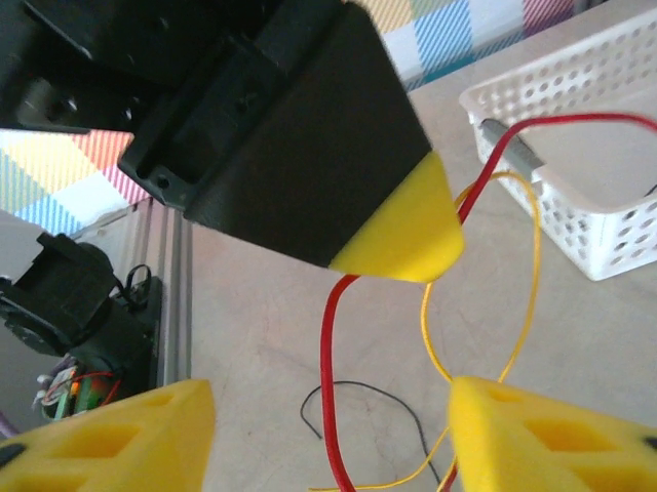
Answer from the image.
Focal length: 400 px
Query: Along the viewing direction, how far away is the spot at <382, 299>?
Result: Around 362 mm.
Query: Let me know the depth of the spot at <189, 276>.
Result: Around 485 mm.
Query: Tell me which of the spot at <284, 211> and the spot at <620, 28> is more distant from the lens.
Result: The spot at <620, 28>.
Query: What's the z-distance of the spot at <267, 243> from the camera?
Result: Around 91 mm.
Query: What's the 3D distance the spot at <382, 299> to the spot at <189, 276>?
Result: Around 247 mm.
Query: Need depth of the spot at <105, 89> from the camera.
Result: Around 81 mm.
